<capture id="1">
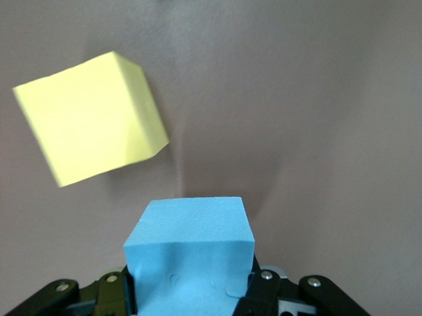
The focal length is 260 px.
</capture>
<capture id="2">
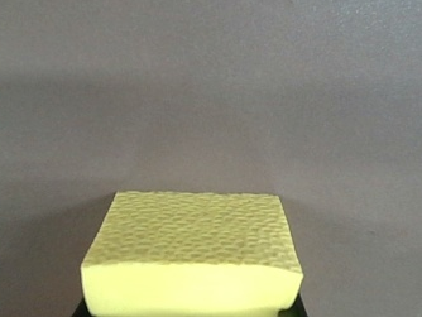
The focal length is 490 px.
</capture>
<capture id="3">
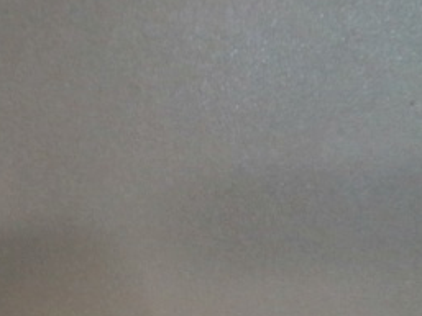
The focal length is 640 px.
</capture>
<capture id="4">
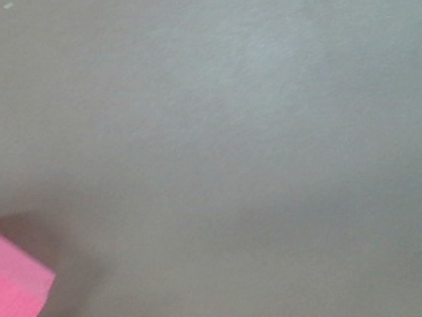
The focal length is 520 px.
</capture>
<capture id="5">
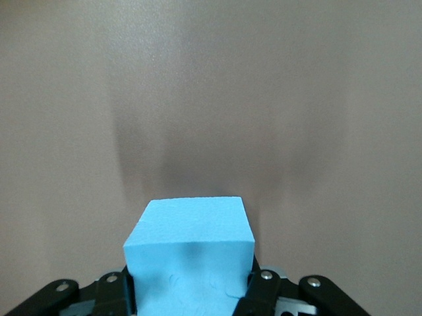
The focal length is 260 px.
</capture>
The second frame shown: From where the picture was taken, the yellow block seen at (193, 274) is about 125 mm away.
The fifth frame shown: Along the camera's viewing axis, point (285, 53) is 155 mm out.
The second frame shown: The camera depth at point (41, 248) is 190 mm.
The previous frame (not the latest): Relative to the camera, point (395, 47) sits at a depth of 347 mm.
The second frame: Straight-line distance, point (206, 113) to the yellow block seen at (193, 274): 72 mm.
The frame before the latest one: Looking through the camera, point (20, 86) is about 298 mm away.
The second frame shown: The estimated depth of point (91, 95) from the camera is 177 mm.
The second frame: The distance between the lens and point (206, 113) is 181 mm.
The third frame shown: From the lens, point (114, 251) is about 183 mm away.
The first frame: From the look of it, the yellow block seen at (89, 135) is 143 mm from the camera.
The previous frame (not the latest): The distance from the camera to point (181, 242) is 323 mm.
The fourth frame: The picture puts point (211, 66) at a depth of 322 mm.
